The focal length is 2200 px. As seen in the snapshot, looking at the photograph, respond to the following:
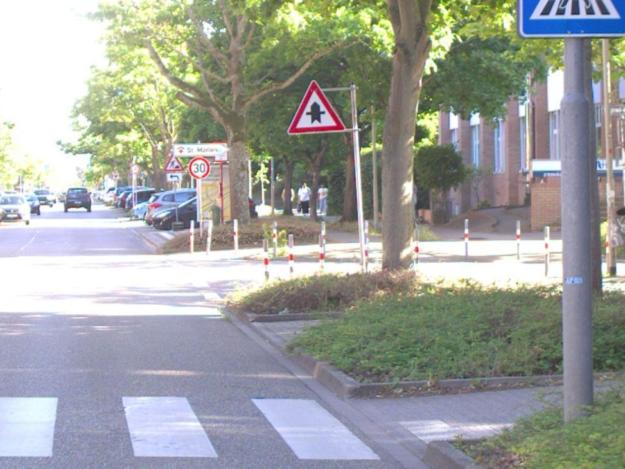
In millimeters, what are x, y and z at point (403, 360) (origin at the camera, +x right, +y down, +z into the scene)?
(751, 1040, 18302)

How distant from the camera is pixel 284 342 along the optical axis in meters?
24.2

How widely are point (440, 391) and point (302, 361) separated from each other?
400 centimetres

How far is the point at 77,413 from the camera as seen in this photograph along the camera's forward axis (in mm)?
15925

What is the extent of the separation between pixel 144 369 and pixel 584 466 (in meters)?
10.0

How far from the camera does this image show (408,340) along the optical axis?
19119 mm

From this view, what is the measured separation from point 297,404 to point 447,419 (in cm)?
158

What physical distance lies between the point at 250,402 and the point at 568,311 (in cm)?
314

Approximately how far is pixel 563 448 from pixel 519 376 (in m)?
7.02

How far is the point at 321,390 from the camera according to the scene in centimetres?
1825

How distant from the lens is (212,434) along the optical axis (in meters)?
14.6

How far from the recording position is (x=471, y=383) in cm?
1750

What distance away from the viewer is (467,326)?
63.2 ft

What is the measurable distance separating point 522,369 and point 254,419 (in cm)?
305

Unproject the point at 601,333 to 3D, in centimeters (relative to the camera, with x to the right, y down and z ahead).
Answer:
(237, 81, 1821)

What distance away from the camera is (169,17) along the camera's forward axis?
54.8 metres

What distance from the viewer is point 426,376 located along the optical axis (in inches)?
705

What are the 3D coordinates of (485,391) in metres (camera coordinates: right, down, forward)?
(1.36, 1.23, 17.41)
